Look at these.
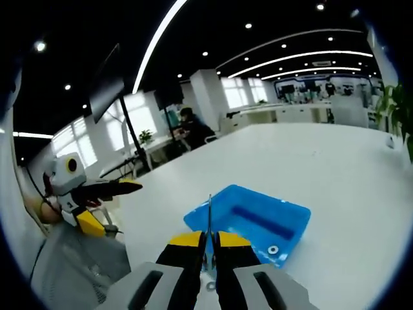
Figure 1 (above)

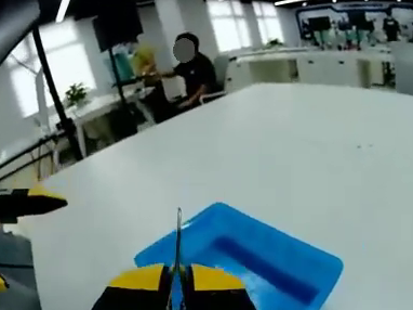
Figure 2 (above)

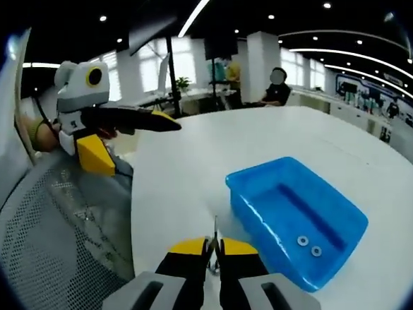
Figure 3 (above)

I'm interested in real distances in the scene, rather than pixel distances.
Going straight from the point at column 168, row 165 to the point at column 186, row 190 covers ten centimetres.
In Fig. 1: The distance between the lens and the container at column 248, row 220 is twenty-three centimetres.
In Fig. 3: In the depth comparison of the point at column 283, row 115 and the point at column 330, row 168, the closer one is the point at column 330, row 168.
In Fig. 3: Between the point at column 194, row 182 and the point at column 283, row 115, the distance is sixty-three centimetres.
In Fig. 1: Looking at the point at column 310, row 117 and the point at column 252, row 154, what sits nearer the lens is the point at column 252, row 154.
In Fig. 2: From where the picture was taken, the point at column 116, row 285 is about seven centimetres away.
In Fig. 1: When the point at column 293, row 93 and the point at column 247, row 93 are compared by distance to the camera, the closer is the point at column 293, row 93.
